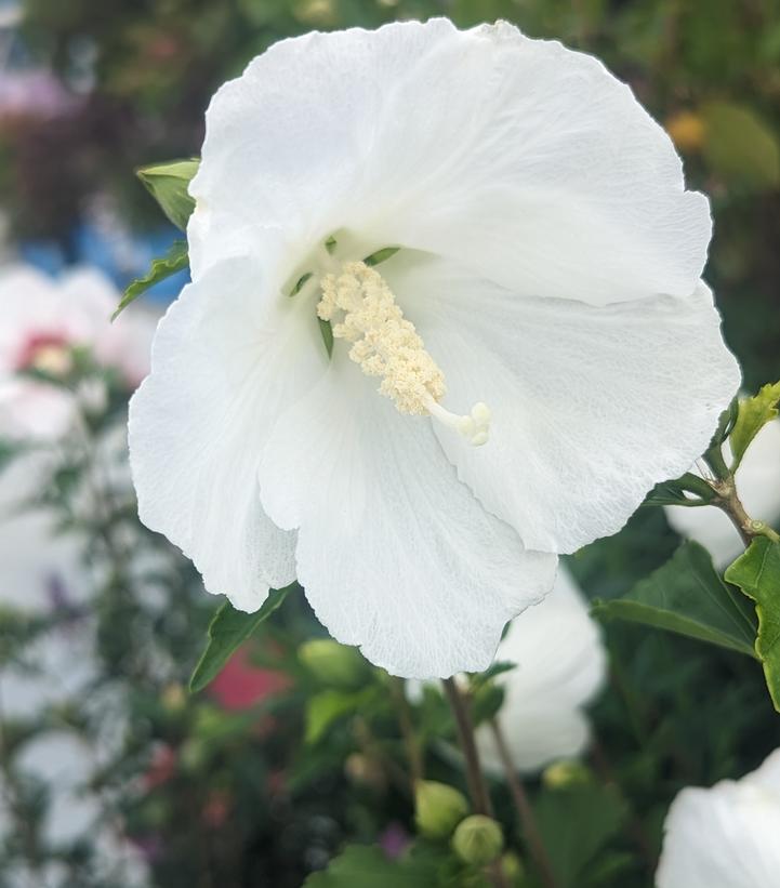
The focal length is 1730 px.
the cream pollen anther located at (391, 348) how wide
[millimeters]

About 11mm.

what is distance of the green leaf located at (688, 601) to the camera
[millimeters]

About 299mm.

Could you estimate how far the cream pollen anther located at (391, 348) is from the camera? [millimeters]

About 296mm.

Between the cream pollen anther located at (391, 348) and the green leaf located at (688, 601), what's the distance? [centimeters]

About 6.8cm.

